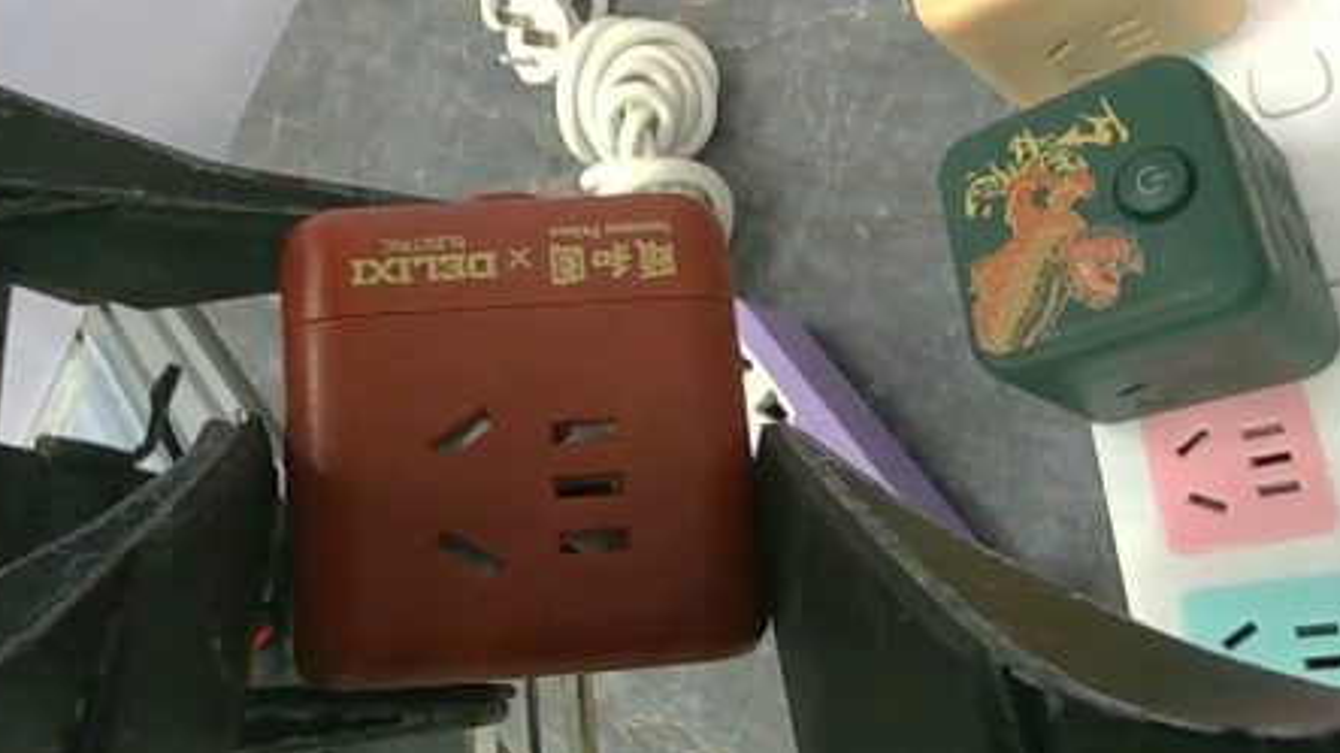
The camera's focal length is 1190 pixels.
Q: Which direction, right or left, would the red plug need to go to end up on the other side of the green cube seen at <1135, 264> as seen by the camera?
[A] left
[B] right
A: [B]
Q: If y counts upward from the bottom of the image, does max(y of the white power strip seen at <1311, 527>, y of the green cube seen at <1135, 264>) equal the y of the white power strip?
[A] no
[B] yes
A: [A]
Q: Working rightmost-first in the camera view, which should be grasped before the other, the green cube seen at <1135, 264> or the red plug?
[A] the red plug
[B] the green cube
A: [B]
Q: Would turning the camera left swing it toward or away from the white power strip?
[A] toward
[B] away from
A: [B]
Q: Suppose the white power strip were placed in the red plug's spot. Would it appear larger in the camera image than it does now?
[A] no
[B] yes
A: [B]
